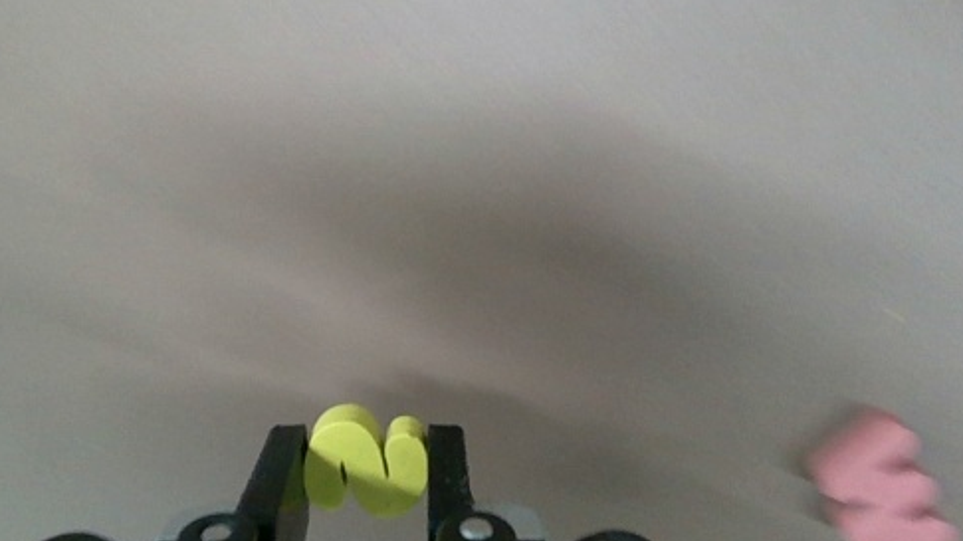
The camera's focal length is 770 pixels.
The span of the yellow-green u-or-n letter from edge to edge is 2 centimetres.
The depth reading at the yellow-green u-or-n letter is 15 centimetres.
